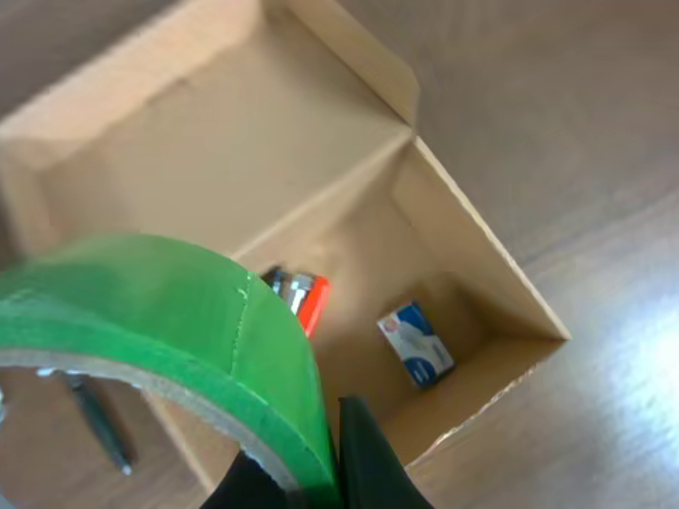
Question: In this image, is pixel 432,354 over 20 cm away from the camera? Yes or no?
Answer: Yes.

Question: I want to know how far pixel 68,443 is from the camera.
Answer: 31.5 cm.

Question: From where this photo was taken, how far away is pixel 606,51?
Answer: Roughly 36.0 cm from the viewpoint.

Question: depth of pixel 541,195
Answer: Looks like 34.4 cm.

